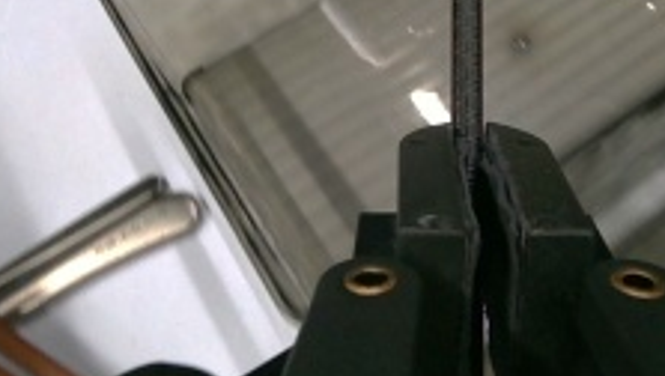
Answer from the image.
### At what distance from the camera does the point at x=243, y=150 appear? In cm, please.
About 26.5 centimetres.

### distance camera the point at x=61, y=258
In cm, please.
Looks like 25.6 centimetres.

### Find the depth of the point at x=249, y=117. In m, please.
Roughly 0.271 metres from the viewpoint.

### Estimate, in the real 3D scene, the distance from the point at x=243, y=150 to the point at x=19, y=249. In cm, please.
That's roughly 9.2 centimetres.

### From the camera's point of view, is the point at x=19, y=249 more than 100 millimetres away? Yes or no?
Yes.

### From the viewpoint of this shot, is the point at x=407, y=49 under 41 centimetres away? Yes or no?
Yes.

